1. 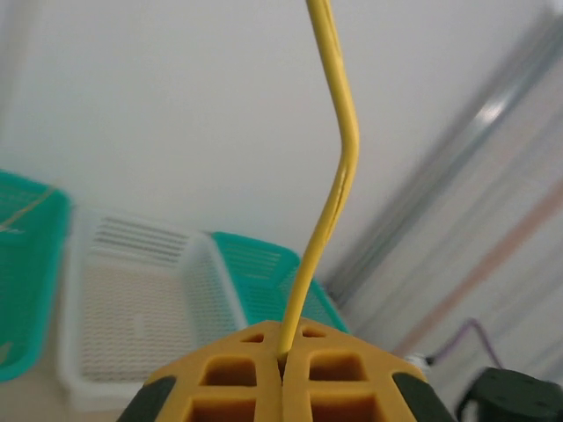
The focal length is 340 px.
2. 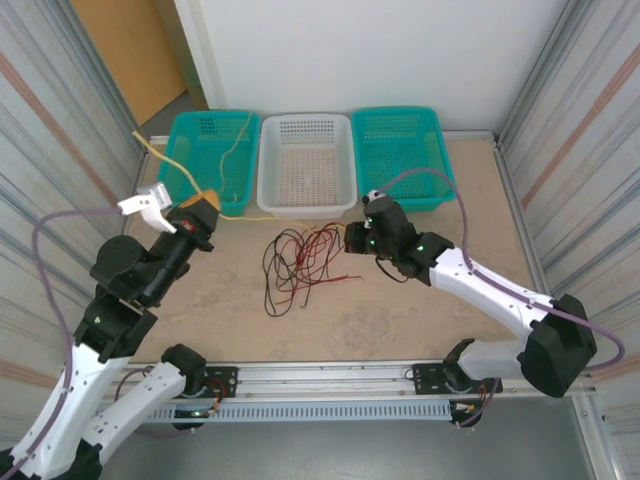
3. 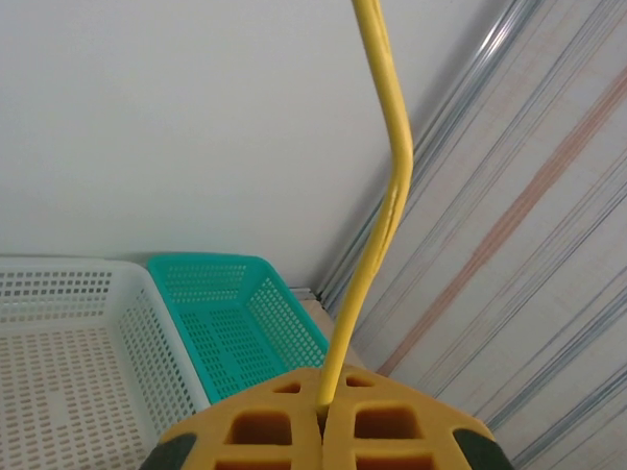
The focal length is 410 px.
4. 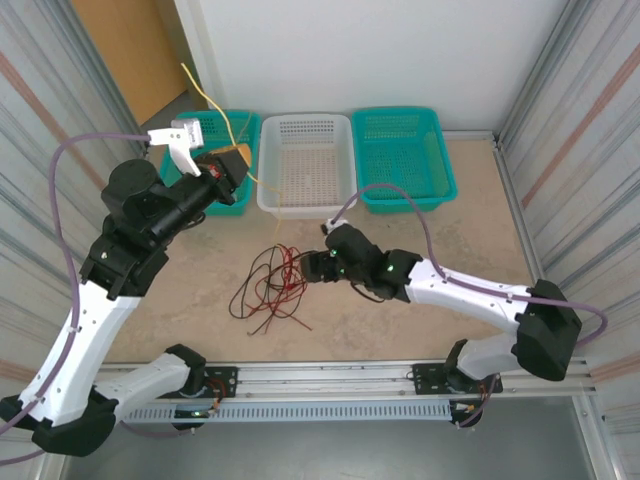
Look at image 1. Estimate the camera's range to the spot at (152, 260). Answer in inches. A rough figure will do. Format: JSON {"result_in": 27}
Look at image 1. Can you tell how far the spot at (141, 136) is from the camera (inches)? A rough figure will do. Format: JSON {"result_in": 26}
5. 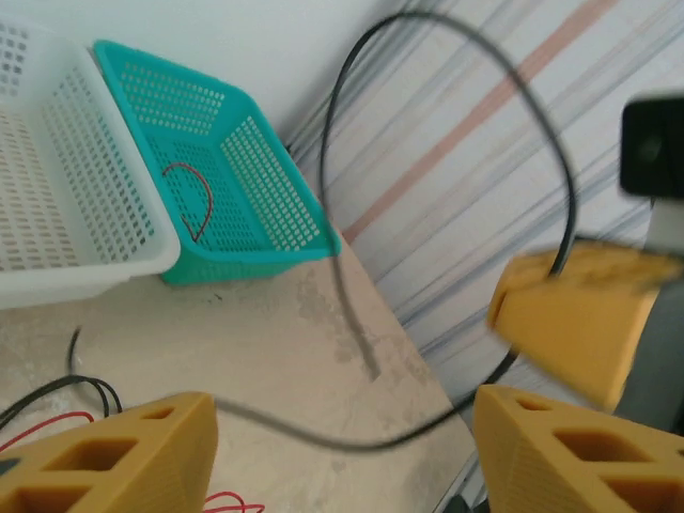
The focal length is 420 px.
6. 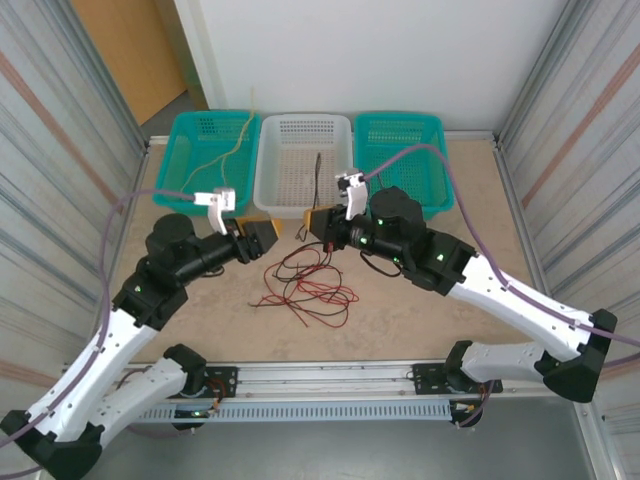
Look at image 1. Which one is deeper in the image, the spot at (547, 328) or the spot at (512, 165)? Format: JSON {"result": "spot at (512, 165)"}
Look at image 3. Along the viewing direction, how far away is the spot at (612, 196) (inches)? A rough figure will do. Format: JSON {"result_in": 26}
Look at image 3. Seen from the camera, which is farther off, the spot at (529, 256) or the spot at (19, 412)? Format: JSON {"result": "spot at (529, 256)"}
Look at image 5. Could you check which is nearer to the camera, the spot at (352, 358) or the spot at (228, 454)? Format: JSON {"result": "spot at (228, 454)"}
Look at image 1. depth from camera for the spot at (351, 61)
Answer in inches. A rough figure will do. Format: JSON {"result_in": 28}
